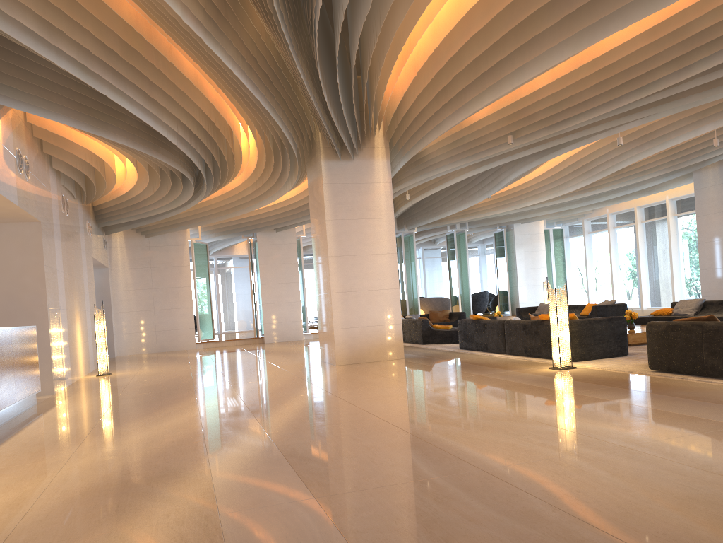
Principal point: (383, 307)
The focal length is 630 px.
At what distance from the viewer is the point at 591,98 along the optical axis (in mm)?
8977

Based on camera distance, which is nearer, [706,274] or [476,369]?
[476,369]

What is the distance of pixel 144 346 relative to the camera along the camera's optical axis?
1902 cm

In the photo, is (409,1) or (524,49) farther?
(524,49)

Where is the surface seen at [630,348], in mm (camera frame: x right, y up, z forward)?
(3895, -647, 9847)

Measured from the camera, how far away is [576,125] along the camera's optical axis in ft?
31.9

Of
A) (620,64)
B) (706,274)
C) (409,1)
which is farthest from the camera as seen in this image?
(706,274)

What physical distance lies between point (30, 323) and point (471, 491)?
8.36 m

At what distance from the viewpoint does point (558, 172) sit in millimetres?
15440

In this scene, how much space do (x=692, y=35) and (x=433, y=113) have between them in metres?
3.39

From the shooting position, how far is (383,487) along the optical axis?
3465 mm

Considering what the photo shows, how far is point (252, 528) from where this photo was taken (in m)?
2.96

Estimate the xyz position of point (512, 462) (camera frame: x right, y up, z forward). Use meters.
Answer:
(0.78, -0.94, 3.78)

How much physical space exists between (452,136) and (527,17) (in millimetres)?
4731

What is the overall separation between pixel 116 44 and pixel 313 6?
91.8 inches

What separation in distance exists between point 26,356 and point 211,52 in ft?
15.0

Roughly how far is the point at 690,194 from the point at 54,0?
56.6 feet

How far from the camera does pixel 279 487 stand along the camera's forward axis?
3.61 metres

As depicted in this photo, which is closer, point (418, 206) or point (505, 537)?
point (505, 537)

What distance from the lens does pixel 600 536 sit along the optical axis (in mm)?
2570

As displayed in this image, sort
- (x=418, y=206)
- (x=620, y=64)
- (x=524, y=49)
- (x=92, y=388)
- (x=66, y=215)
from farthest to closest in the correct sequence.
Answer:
(x=418, y=206) → (x=66, y=215) → (x=92, y=388) → (x=620, y=64) → (x=524, y=49)

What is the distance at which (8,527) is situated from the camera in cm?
325

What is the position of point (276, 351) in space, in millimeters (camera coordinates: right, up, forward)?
(-2696, -1093, 15813)
